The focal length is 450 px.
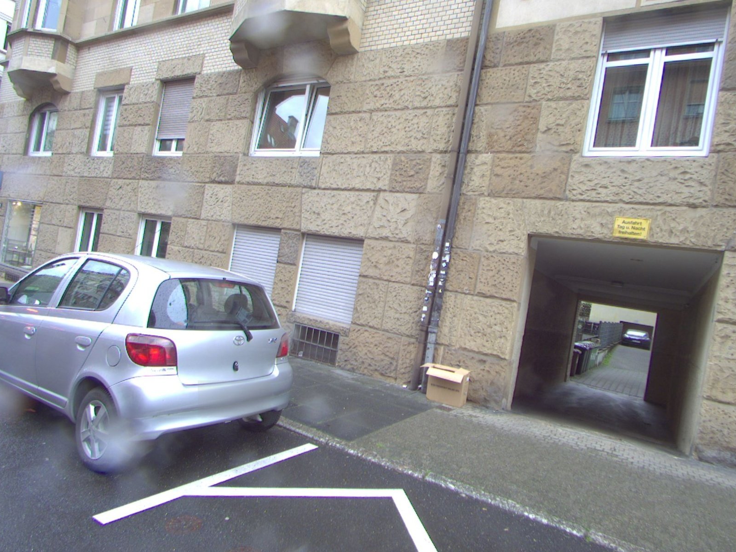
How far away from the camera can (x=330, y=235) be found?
793 centimetres

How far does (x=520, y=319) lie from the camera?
6317 mm

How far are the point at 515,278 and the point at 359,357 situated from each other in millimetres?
2797

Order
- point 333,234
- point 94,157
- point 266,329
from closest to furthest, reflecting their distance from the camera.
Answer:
point 266,329
point 333,234
point 94,157

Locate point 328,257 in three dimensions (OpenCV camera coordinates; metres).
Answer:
(-0.70, -0.31, 8.09)

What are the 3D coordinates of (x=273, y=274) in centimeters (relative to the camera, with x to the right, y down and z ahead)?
(-181, -2, 880)

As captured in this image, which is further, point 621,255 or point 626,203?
point 621,255

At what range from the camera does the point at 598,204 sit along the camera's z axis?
5.68m

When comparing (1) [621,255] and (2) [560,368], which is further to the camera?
(2) [560,368]

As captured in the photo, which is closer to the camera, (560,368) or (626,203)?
(626,203)

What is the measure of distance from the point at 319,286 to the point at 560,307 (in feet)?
23.0

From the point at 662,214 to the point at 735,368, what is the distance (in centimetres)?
183

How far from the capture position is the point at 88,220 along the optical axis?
1316 cm

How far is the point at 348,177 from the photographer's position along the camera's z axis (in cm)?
792

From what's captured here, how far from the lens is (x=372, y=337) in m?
7.29

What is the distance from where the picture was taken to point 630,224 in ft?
17.9

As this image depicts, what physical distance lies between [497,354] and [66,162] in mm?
13367

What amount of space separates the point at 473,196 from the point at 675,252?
2.71 m

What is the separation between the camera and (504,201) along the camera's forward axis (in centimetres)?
632

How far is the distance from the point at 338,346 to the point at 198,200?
477 centimetres

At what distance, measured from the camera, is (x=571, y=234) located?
19.0 ft

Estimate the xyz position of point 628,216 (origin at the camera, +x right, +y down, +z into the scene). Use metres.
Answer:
(3.21, -0.71, 5.47)

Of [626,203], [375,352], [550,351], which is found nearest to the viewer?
[626,203]
